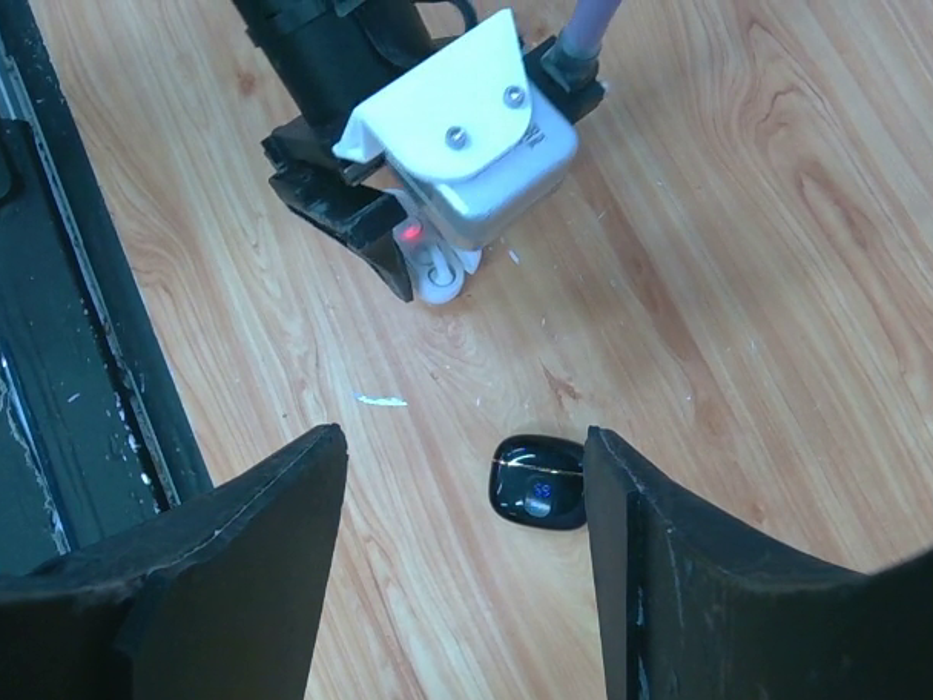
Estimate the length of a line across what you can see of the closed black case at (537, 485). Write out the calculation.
Physical span: about 4.4 cm
Opposite edges: (537, 435), (537, 527)
Apparent span = 527 - 435 = 92 px
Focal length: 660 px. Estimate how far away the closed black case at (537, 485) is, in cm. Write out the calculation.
Depth = focal length * physical span / apparent span = 660 * 4.4 / 92 = 31.6 cm
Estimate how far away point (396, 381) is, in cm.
36.0
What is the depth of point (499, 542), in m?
0.341
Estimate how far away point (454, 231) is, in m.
0.180
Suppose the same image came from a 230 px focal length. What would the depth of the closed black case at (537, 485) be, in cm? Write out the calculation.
Depth = focal length * physical span / apparent span = 230 * 4.4 / 92 = 11.0 cm
